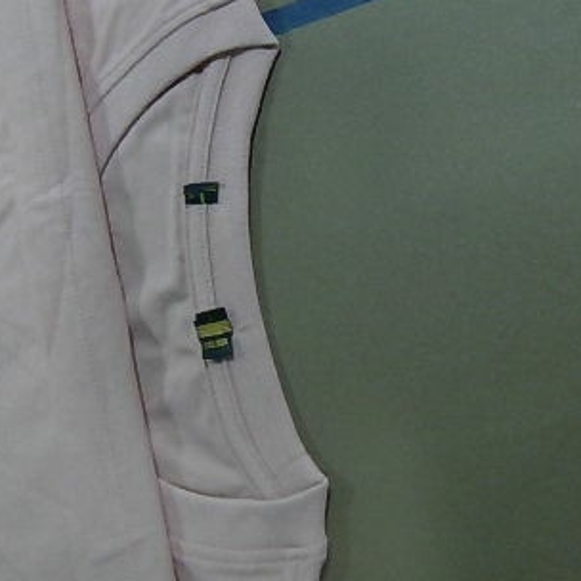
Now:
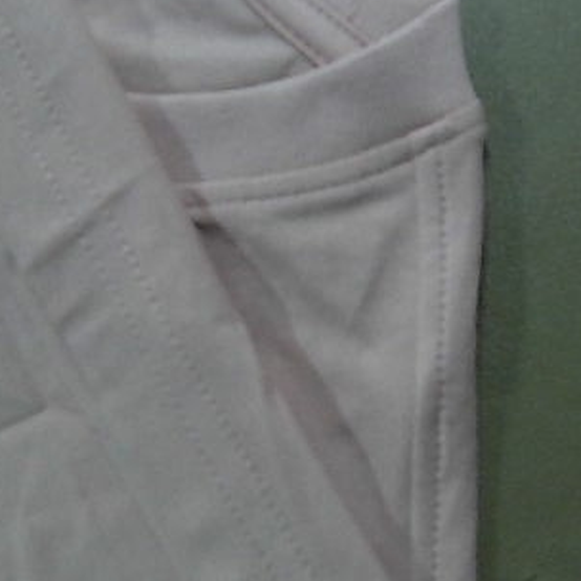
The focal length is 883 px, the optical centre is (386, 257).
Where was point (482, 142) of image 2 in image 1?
[322, 562]
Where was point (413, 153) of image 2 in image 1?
[286, 559]
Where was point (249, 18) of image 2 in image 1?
[227, 458]
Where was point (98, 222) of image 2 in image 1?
[128, 548]
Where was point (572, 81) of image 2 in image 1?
[377, 542]
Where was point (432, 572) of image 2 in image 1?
out of view
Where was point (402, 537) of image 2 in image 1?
out of view
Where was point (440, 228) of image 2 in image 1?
out of view
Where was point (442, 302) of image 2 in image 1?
out of view
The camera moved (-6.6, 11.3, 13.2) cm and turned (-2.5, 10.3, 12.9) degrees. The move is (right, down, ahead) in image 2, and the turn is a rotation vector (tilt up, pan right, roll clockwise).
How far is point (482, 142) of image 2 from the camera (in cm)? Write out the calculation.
In image 1: (322, 562)
Lens distortion: small
Without the rotation = (322, 562) rotated by (2.5, -10.3, -12.9) degrees = (229, 551)
Disparity in y = 551 - 142 = 409 px
Pixels from centre = 551 - 257 = 294 px
Depth = (focal length * move down - pixels from centre * move ahead) / disparity = (883 * 11.3 - 294 * 13.2) / 409 = (9977.9 - 3880.8) / 409 = 6097.1 / 409 = 14.9 cm
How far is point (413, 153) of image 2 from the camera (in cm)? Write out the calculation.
In image 1: (286, 559)
Lens distortion: small
Without the rotation = (286, 559) rotated by (2.5, -10.3, -12.9) degrees = (192, 558)
Disparity in y = 558 - 153 = 405 px
Pixels from centre = 558 - 257 = 301 px
Depth = (focal length * move down - pixels from centre * move ahead) / disparity = (883 * 11.3 - 301 * 13.2) / 405 = (9977.9 - 3973.2) / 405 = 6004.7 / 405 = 14.8 cm
